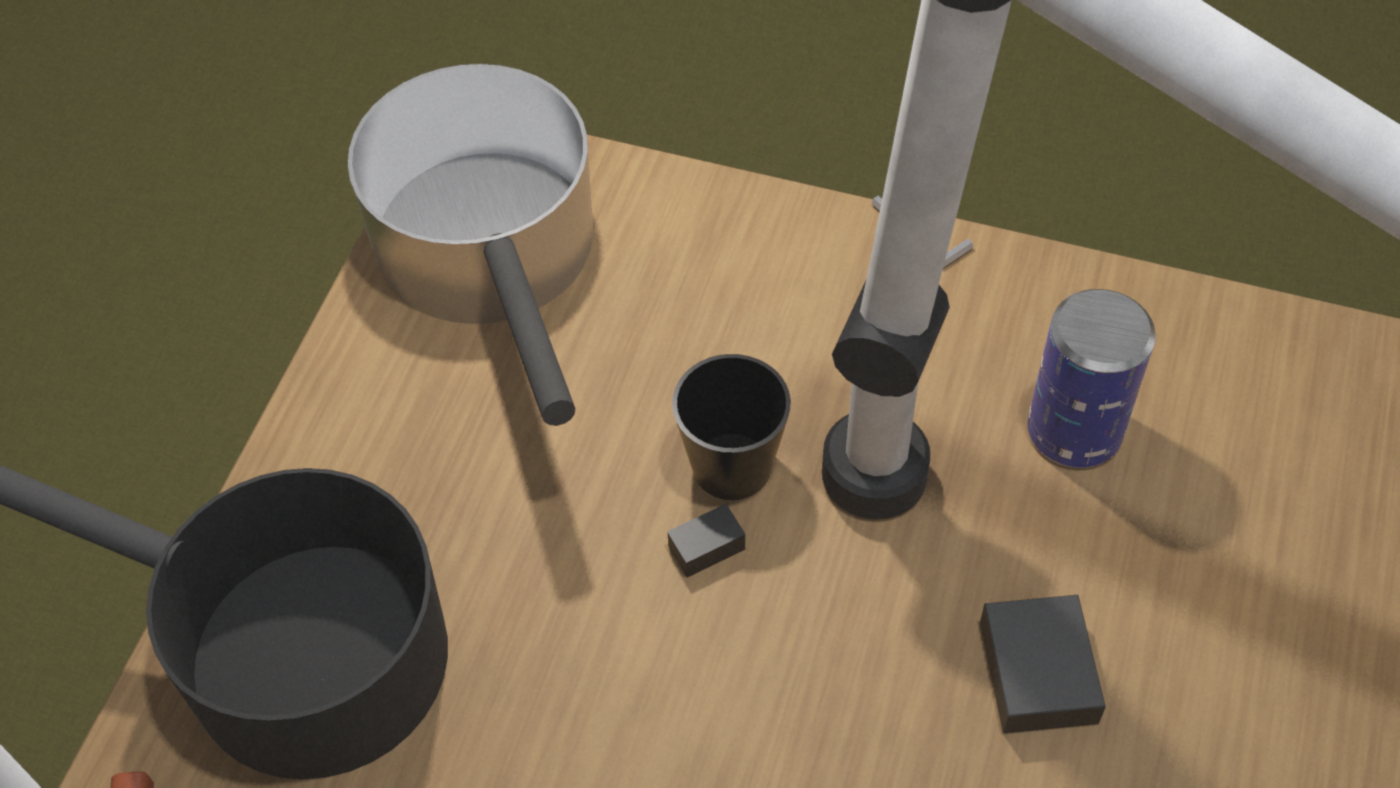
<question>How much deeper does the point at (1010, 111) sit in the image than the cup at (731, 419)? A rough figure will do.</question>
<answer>Approx. 41 inches</answer>
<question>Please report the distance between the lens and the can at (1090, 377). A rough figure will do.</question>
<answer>Approx. 44 inches</answer>
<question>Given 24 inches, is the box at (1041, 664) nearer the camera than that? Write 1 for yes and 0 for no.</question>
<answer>0</answer>
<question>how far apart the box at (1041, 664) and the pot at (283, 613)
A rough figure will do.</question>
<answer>Approx. 19 inches</answer>
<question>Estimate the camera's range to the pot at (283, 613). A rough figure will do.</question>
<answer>Approx. 45 inches</answer>
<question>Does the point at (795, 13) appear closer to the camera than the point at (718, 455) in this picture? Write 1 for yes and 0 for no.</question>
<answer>0</answer>
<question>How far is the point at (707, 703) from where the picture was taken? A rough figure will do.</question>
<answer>Approx. 44 inches</answer>
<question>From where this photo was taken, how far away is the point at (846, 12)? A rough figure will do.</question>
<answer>Approx. 93 inches</answer>
